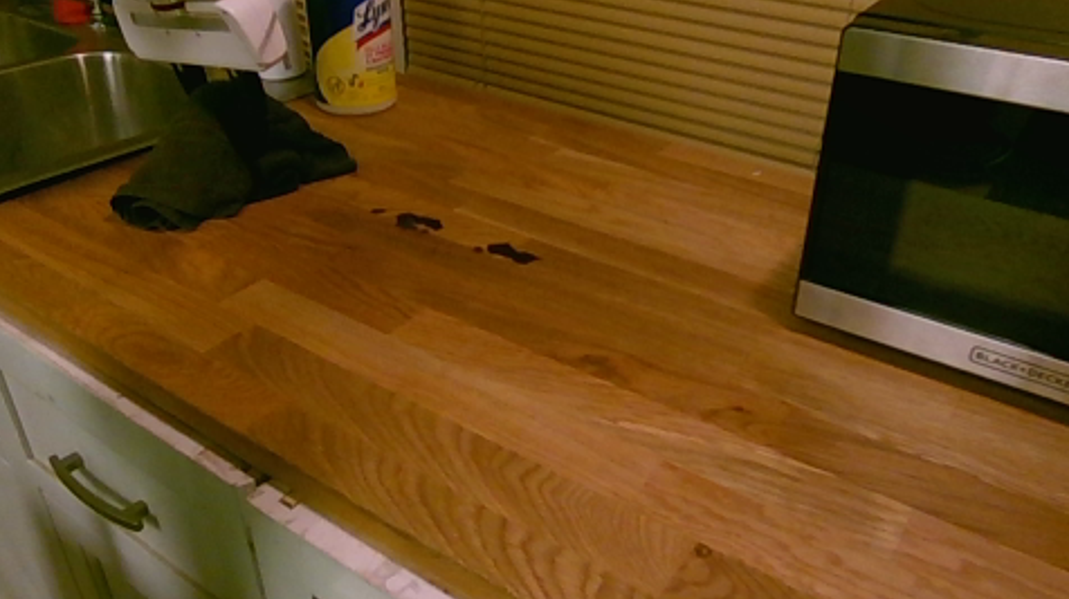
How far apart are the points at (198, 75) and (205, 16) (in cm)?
10.6
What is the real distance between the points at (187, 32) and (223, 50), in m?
0.05
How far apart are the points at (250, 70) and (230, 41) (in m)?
0.04
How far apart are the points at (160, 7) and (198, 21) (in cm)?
3.5
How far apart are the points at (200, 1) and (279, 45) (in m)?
0.08
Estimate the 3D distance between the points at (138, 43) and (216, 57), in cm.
11.7
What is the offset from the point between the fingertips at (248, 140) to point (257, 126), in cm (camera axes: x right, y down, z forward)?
2.3, -0.7, -4.4
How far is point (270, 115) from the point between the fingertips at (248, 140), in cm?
5.5
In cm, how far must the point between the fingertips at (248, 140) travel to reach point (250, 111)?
6.2
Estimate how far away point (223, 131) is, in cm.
96.6
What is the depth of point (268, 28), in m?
0.82
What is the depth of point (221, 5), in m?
0.80
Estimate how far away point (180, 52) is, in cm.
88.5
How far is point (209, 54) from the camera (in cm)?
86.3
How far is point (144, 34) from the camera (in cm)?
89.8
